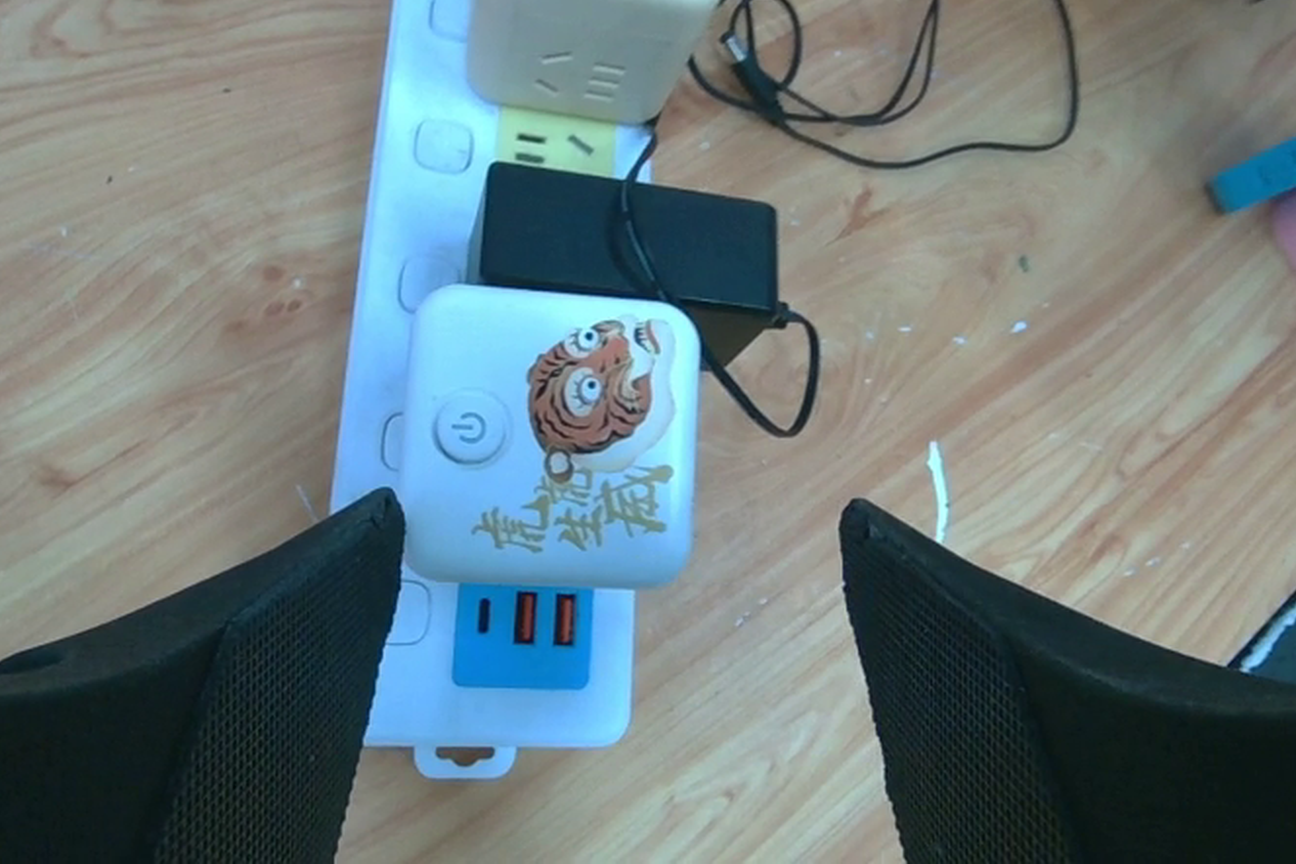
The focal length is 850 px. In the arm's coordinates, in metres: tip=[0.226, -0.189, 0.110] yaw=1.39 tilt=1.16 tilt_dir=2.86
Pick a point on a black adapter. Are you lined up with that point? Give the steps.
Black adapter: at (548, 239)
Going straight down, the gripper lands at: (608, 515)
Offset right in the image: about -0.012 m
Offset up in the image: about 0.063 m
Image right, in the arm's axes = (cos(yaw), sin(yaw)) = (cos(1.39), sin(1.39)) = (0.180, 0.984)
Image up, in the arm's axes = (-sin(yaw), cos(yaw)) = (-0.984, 0.180)
Move = offset right * image right + offset up * image up = -0.012 * (0.180, 0.984) + 0.063 * (-0.984, 0.180) = (-0.064, 0.000) m
New position = tip + move = (0.226, -0.189) + (-0.064, 0.000) = (0.162, -0.189) m
Distance to move = sqrt((-0.064)^2 + 0.000^2) = 0.064 m
Lined up (within 0.02 m)? 0.064 >= 0.02, so no
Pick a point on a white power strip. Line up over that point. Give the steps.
White power strip: at (438, 122)
Going straight down, the gripper lands at: (608, 515)
Offset right in the image: about -0.040 m
Offset up in the image: about 0.114 m
Image right, in the arm's axes = (cos(yaw), sin(yaw)) = (cos(1.39), sin(1.39)) = (0.180, 0.984)
Image up, in the arm's axes = (-sin(yaw), cos(yaw)) = (-0.984, 0.180)
Move = offset right * image right + offset up * image up = -0.040 * (0.180, 0.984) + 0.114 * (-0.984, 0.180) = (-0.119, -0.019) m
New position = tip + move = (0.226, -0.189) + (-0.119, -0.019) = (0.107, -0.208) m
Distance to move = sqrt((-0.119)^2 + (-0.019)^2) = 0.121 m
Already lined up (within 0.02 m)? 0.121 >= 0.02, so no
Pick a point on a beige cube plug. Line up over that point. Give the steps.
Beige cube plug: at (593, 4)
Going straight down, the gripper lands at: (608, 515)
Offset right in the image: about -0.006 m
Offset up in the image: about 0.120 m
Image right, in the arm's axes = (cos(yaw), sin(yaw)) = (cos(1.39), sin(1.39)) = (0.180, 0.984)
Image up, in the arm's axes = (-sin(yaw), cos(yaw)) = (-0.984, 0.180)
Move = offset right * image right + offset up * image up = -0.006 * (0.180, 0.984) + 0.120 * (-0.984, 0.180) = (-0.119, 0.016) m
New position = tip + move = (0.226, -0.189) + (-0.119, 0.016) = (0.107, -0.173) m
Distance to move = sqrt((-0.119)^2 + 0.016^2) = 0.120 m
Already lined up (within 0.02 m)? 0.120 >= 0.02, so no
